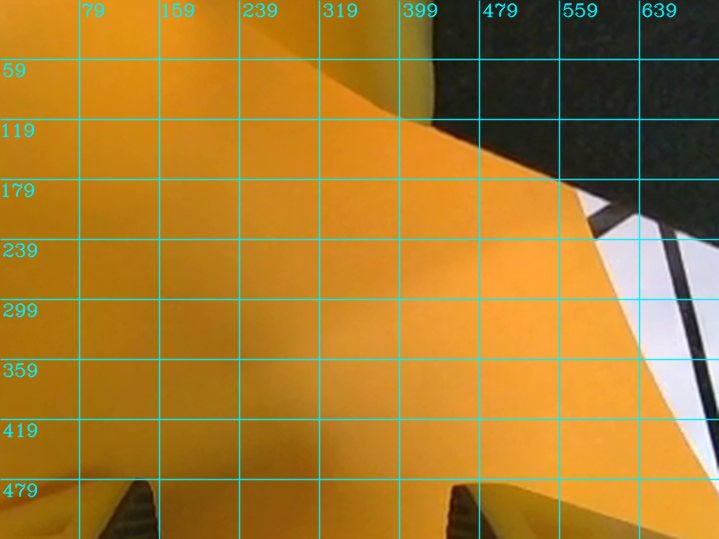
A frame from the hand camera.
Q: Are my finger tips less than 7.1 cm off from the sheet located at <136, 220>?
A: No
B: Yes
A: B
